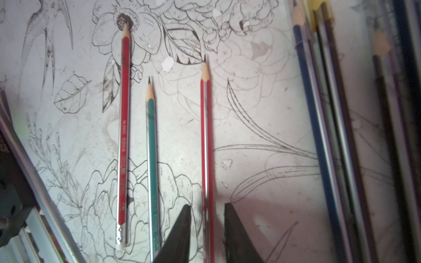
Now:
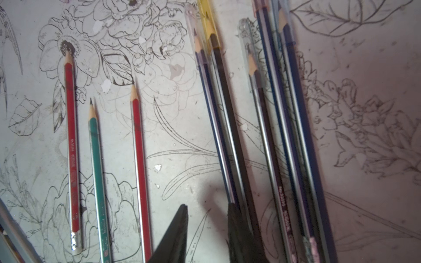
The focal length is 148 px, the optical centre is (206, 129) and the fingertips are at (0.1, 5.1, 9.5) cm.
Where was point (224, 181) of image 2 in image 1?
[327, 190]
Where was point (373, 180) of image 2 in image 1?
out of view
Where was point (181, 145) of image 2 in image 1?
[261, 139]
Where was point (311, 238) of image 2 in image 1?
out of view
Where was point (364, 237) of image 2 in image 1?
out of view
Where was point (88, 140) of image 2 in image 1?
[144, 123]
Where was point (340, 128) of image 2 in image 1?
out of view
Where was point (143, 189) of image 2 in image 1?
[208, 186]
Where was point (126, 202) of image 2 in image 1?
[183, 199]
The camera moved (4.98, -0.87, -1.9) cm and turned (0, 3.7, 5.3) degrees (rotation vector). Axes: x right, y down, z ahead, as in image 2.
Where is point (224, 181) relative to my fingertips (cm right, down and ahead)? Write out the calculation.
In image 1: (327, 190)
Lens distortion: small
With the camera's turn undone = (327, 190) rotated by (0, -3.7, -5.3) degrees = (317, 177)
Parallax in x = 317 - 224 = 93 px
Pixels from centre = 317 - 206 = 111 px
Depth = (focal length * move right - pixels from centre * move ahead) / parallax = (148 * 4.98 - 111 * (-1.9)) / 93 = (737.04 - (-210.9)) / 93 = 947.94 / 93 = 10.2 cm
Right of the camera ≈ 1.3 cm
Down from the camera ≈ 3.4 cm
Offset = (right, down, depth) - fingertips = (1.3, 3.4, 10.2) - (0.1, 5.1, 9.5) = (1.2, -1.7, 0.7) cm
Is that point where the fingertips would close? maybe
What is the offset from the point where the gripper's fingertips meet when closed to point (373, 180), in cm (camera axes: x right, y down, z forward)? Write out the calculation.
In image 1: out of view, so can't triangulate
Depth by eye ≈ 8.6 cm
Right of the camera ≈ 9.8 cm
Down from the camera ≈ 2.8 cm
Offset = (right, down, depth) - fingertips = (9.8, 2.8, 8.6) - (0.1, 5.1, 9.5) = (9.7, -2.3, -0.9) cm
Is that point where the fingertips would close? no
